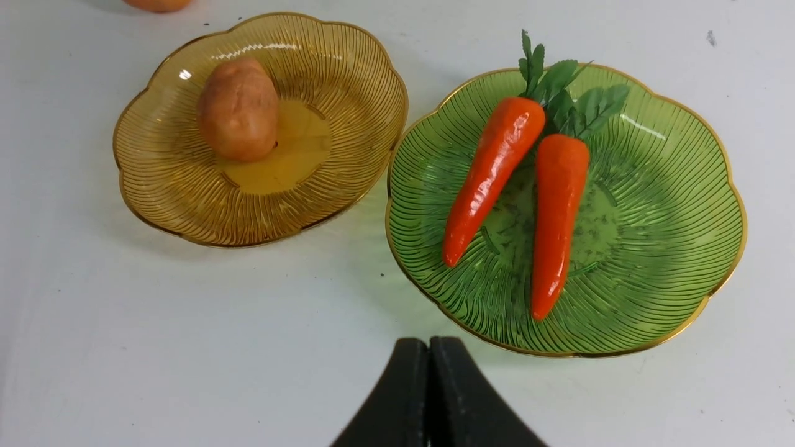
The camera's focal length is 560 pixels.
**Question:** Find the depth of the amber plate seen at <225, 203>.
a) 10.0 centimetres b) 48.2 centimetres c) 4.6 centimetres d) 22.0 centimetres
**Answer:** b

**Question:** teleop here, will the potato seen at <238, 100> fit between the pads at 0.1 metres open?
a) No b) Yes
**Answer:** b

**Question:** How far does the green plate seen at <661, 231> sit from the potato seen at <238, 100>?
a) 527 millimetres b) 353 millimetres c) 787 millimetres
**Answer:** b

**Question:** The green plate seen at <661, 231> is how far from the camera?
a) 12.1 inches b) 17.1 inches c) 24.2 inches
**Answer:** b

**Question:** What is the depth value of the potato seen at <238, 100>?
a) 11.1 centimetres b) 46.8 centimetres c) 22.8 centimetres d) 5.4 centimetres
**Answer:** b

